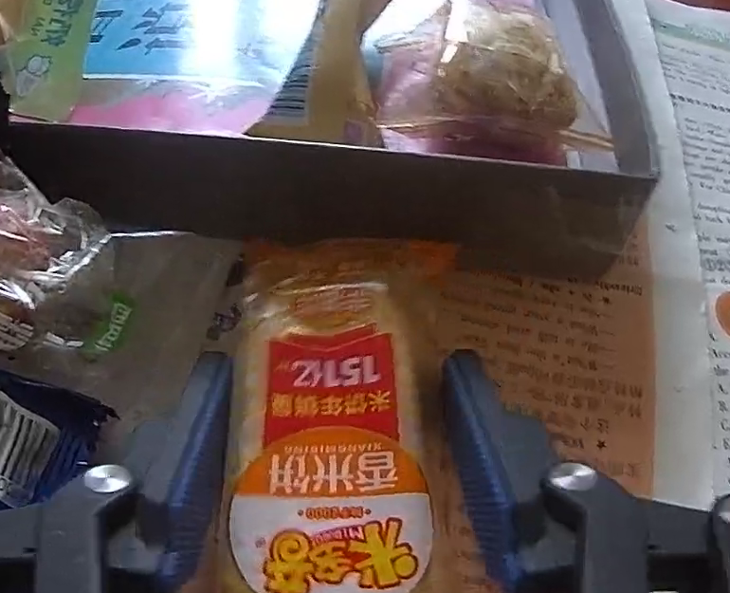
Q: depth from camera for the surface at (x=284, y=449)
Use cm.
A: Roughly 10.0 cm.
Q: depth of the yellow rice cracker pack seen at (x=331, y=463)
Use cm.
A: Approximately 9.9 cm.
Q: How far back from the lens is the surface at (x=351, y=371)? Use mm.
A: I'd say 109 mm.
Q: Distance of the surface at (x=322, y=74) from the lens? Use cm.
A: Around 14.4 cm.
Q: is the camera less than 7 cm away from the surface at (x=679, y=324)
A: nope
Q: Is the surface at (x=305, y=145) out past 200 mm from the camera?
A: nope
